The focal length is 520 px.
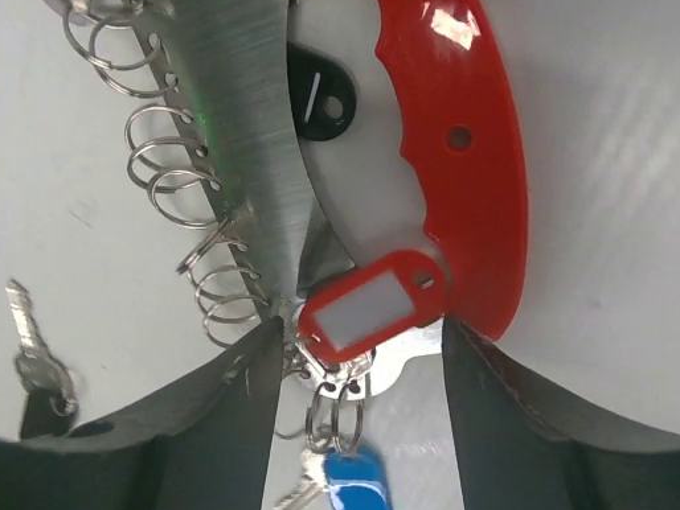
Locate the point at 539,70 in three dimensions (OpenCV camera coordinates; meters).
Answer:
(0.048, -0.044, 0.121)

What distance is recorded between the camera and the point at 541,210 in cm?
13.3

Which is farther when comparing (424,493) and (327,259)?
(424,493)

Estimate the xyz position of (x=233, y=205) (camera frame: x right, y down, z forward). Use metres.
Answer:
(-0.031, -0.014, 0.154)

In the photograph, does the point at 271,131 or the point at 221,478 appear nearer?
the point at 221,478

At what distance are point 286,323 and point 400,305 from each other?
39mm

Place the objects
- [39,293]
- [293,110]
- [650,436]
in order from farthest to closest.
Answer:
[39,293]
[293,110]
[650,436]

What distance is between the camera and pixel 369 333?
151mm

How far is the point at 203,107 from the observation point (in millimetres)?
145

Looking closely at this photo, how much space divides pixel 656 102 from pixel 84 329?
19.8cm

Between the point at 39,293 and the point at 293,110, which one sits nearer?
the point at 293,110

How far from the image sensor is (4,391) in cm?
22.5

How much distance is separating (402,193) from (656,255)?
68mm

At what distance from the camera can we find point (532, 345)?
14.8 centimetres

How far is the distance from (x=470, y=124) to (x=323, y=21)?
0.04 m

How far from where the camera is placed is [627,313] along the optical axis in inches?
5.36

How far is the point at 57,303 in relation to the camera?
195mm

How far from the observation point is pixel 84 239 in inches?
7.10

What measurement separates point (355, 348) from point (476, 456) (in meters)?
0.06

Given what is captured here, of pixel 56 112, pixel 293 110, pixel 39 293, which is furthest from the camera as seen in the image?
pixel 39 293

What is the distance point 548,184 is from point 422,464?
105 millimetres

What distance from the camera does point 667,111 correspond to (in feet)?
0.38

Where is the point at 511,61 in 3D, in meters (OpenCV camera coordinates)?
(0.041, -0.046, 0.123)
